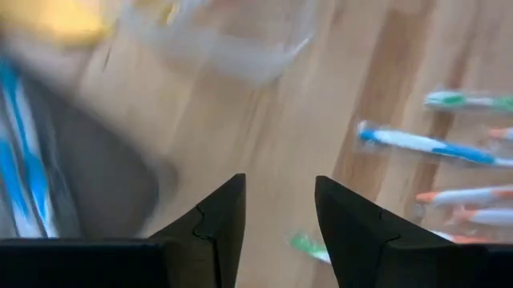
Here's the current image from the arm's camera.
In this camera frame, the fingers aim at the green toothbrush @ (x=301, y=242) once they move down.
In the camera picture, the vertical way to aim at the blue toothbrush @ (x=18, y=109) is up.
From the lens, the blue toothbrush @ (x=18, y=109) is about 18.9 cm away.
The remaining forward travel before the fingers are even with the green toothbrush @ (x=301, y=242) is 7.6 cm.
With respect to the gripper tips, the lateral displacement of the blue toothbrush @ (x=18, y=109) is 18.7 cm left.
To center on the green toothbrush @ (x=301, y=242), the arm must translate right.
